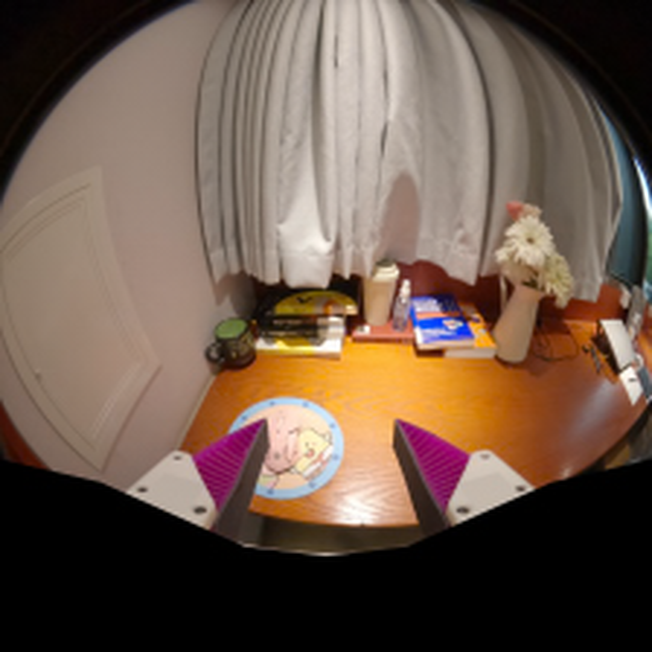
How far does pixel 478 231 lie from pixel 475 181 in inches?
4.25

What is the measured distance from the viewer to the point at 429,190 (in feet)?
1.746

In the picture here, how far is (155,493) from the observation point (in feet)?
0.203

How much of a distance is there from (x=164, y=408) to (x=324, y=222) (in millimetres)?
457

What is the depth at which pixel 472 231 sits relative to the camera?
0.444 metres

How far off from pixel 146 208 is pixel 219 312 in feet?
1.079

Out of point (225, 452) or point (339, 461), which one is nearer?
point (225, 452)

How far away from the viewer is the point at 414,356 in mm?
590

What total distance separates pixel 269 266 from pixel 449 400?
461mm

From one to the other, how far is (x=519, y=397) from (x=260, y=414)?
58.1cm

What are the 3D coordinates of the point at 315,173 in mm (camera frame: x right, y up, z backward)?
(-20, 285, -418)

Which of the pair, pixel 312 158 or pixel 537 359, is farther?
pixel 537 359

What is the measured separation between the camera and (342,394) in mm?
514

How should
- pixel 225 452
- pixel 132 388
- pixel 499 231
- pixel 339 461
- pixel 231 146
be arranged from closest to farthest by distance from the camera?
pixel 225 452 < pixel 132 388 < pixel 339 461 < pixel 231 146 < pixel 499 231

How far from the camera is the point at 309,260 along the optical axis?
46.7cm

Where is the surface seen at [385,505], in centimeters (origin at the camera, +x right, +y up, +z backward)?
(9.3, -28.2, -31.6)

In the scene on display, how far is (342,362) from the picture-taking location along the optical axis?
1.940 ft

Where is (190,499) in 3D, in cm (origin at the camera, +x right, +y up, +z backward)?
(-5.0, -6.4, -6.6)

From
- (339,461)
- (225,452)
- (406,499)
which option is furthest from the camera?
(339,461)

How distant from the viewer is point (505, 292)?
562 mm

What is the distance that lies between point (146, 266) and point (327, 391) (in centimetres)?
42.4

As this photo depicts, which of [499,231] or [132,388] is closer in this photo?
[132,388]

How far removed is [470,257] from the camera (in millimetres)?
478
